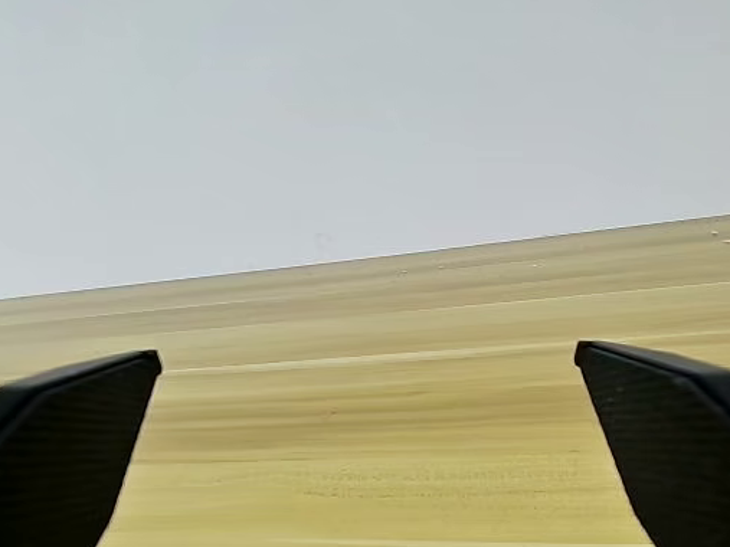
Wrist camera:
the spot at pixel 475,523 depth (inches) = 7.3
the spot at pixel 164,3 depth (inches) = 22.6
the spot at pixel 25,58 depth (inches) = 24.6
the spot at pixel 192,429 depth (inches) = 11.4
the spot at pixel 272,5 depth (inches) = 21.7
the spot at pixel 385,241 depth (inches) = 24.8
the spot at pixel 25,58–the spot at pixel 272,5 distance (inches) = 14.1
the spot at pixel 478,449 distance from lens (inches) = 9.0
